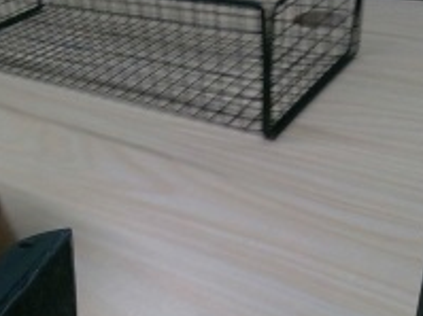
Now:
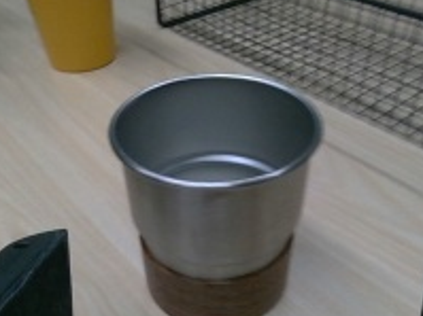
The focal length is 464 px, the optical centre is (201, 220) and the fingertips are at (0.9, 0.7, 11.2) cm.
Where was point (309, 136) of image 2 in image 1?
out of view
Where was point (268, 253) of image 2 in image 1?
out of view
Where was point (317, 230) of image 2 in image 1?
[65, 212]
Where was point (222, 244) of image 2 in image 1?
out of view
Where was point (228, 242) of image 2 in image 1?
out of view
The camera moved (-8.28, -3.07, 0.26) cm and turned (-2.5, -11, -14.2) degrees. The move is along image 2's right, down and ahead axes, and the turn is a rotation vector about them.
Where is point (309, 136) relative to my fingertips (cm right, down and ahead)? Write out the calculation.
Same point in image 1: out of view, so can't triangulate
Depth by eye ≈ 17.1 cm
Right of the camera = (x - centre x) × depth / focal length = (309 - 201) × 17.1 / 464 = 4.0 cm
Down from the camera = (y - centre y) × depth / focal length = (136 - 220) × 17.1 / 464 = -3.1 cm
Offset = (right, down, depth) - fingertips = (4.0, -3.1, 17.1) - (0.9, 0.7, 11.2) = (3.1, -3.8, 5.9) cm
Would closing now pinch that exact spot? no
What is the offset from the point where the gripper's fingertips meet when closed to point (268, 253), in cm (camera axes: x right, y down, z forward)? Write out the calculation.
Same point in image 1: out of view, so can't triangulate
Depth by eye ≈ 17.9 cm
Right of the camera = (x - centre x) × depth / focal length = (268 - 201) × 17.9 / 464 = 2.6 cm
Down from the camera = (y - centre y) × depth / focal length = (253 - 220) × 17.9 / 464 = 1.3 cm
Offset = (right, down, depth) - fingertips = (2.6, 1.3, 17.9) - (0.9, 0.7, 11.2) = (1.7, 0.6, 6.7) cm
Would closing now pinch that exact spot? no
